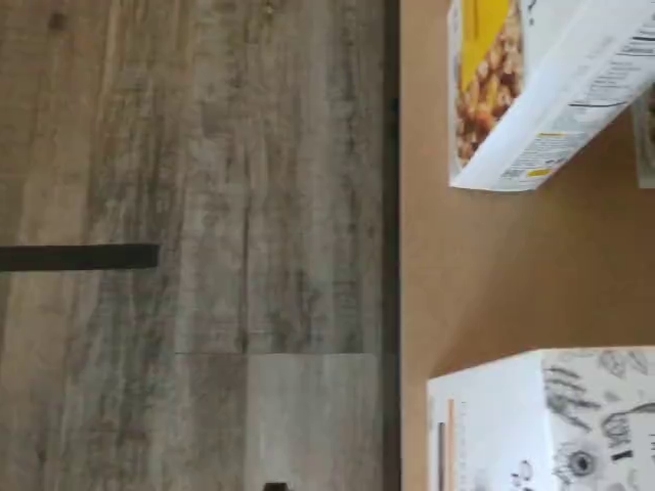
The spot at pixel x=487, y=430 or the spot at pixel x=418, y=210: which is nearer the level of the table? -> The spot at pixel x=418, y=210.
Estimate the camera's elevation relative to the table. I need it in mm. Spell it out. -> Three hundred eighty-one millimetres.
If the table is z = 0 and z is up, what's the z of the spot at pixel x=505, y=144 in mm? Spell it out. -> Seventy-four millimetres.
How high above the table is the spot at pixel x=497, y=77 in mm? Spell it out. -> One hundred four millimetres.
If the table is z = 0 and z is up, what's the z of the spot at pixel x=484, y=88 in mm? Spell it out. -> Eighty-seven millimetres.
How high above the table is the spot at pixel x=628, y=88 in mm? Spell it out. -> One hundred thirty-eight millimetres.
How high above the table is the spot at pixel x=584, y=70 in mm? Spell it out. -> One hundred fifty-one millimetres.
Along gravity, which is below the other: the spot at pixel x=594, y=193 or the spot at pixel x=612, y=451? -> The spot at pixel x=594, y=193.
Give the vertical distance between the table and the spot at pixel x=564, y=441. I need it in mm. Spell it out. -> One hundred eighty-four millimetres.
